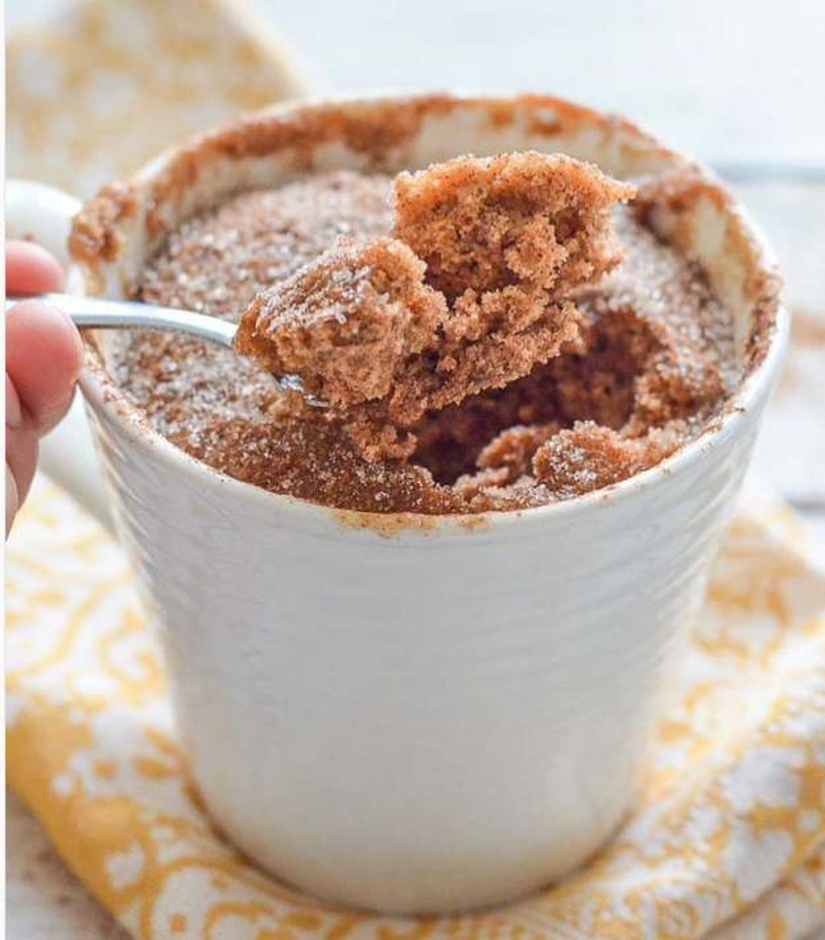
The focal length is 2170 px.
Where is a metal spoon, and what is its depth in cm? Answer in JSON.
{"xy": [153, 325], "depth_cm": 29.1}
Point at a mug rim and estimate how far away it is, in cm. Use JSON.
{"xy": [486, 519], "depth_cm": 26.3}
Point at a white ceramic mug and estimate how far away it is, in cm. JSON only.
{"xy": [420, 617], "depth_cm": 27.4}
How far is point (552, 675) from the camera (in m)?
0.288
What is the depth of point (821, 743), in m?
0.331
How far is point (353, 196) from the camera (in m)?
0.325
